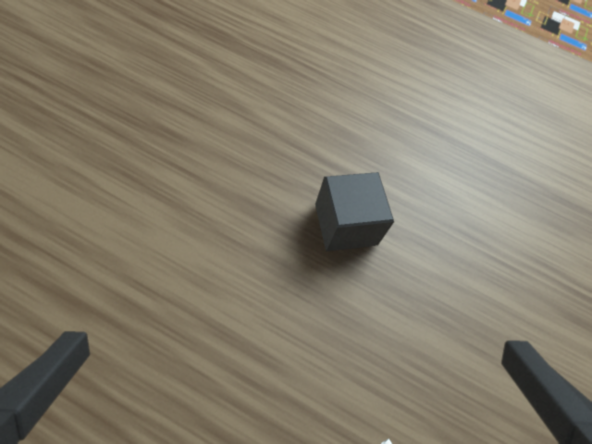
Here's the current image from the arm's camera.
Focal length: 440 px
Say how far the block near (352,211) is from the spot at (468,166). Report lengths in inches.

5.5

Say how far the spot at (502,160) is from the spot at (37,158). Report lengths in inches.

14.5

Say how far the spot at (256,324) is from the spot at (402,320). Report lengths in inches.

3.9

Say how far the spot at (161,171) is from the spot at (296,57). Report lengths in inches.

6.7

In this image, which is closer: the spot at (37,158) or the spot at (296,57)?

spot at (37,158)

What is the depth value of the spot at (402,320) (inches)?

11.6

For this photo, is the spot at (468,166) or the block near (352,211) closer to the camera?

block near (352,211)

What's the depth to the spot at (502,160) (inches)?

14.8

